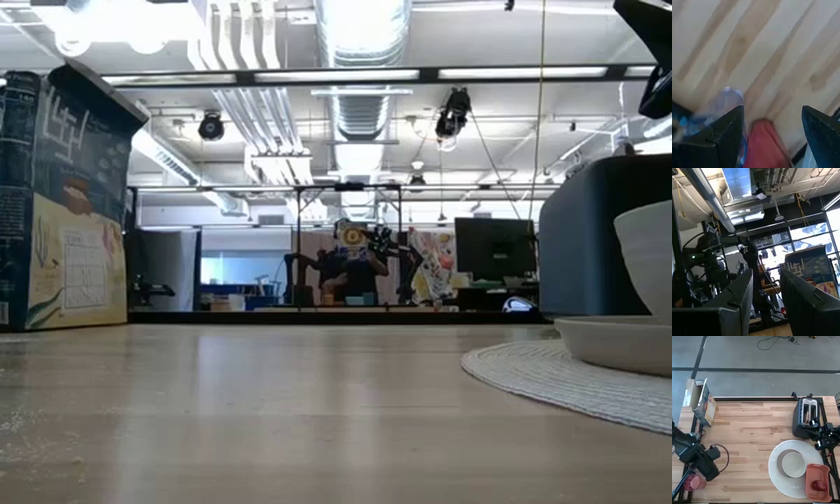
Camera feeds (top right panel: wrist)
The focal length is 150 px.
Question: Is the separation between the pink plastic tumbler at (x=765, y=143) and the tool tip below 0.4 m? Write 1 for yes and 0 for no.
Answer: 1

